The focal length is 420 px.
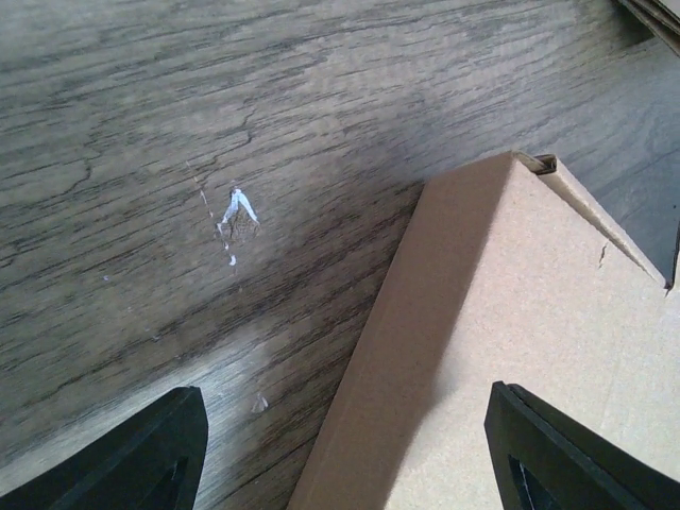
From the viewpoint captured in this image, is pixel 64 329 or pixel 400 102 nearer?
pixel 64 329

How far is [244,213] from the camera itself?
12.8cm

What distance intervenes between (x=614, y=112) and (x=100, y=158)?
24.5 centimetres

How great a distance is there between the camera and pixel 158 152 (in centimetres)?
11.5

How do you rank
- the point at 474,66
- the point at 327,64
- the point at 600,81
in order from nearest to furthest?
1. the point at 327,64
2. the point at 474,66
3. the point at 600,81

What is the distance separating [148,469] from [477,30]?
187 mm

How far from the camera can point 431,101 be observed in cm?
16.1

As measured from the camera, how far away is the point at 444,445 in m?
0.10

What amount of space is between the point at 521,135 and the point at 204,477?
184mm

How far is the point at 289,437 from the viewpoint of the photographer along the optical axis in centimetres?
14.0

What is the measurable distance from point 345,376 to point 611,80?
0.21 meters

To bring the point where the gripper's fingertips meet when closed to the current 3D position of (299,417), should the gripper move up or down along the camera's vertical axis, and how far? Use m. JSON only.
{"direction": "down", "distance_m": 0.019}

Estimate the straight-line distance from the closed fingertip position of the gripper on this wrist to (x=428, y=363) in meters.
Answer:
0.03

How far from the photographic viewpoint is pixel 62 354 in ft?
0.35

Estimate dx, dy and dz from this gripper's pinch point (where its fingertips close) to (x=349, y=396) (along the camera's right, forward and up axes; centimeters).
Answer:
(0.1, 4.1, -1.0)

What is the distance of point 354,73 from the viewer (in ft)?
0.47

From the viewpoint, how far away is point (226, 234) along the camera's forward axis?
12.6 centimetres

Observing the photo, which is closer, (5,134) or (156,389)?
(5,134)

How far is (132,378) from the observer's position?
0.12 meters

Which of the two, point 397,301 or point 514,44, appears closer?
point 397,301

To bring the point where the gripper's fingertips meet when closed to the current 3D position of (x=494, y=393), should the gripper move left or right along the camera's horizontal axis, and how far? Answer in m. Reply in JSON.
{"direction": "right", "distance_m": 0.032}

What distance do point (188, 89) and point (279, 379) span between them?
0.09 meters

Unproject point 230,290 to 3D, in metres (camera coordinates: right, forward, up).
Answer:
(-0.035, 0.127, -0.010)

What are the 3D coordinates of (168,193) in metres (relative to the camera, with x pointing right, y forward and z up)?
(-0.050, 0.117, 0.018)

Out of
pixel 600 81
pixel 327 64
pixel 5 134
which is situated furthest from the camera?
pixel 600 81

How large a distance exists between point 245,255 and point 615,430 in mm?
137

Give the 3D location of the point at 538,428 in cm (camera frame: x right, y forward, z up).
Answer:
(3.3, 7.0, -2.9)
